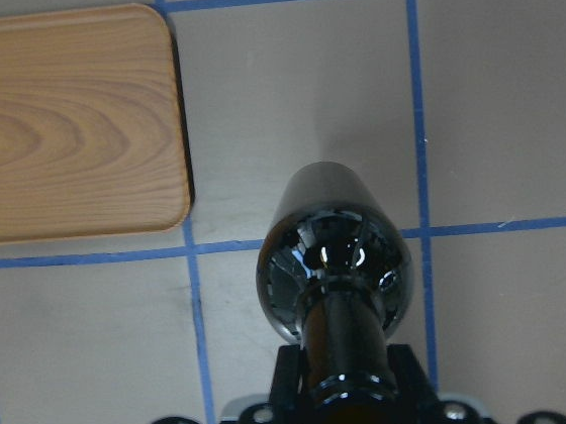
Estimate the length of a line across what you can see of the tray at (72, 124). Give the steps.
True size ≈ 22.3 cm
Edges: (72, 10), (88, 235)
Size in the image = √((88 - 72)² + (235 - 10)²) = 226 px
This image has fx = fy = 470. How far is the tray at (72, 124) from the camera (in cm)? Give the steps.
Distance = focal length × true size / size in the image = 470 × 22.3 / 226 = 46.4 cm
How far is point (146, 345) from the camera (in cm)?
50.0
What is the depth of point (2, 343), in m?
0.51
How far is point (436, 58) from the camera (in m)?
0.45
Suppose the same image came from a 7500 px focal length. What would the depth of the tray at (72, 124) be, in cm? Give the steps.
Distance = focal length × true size / size in the image = 7500 × 22.3 / 226 = 740.0 cm
